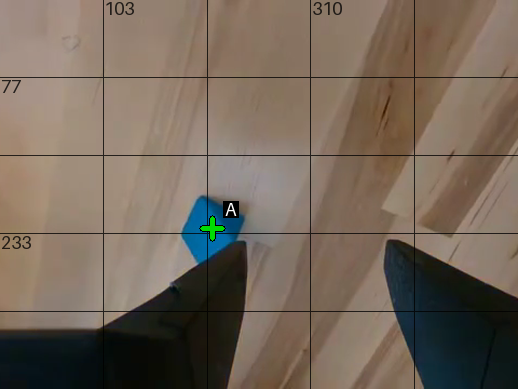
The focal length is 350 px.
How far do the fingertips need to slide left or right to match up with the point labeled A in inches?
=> left 2
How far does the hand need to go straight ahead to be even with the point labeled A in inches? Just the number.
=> 3
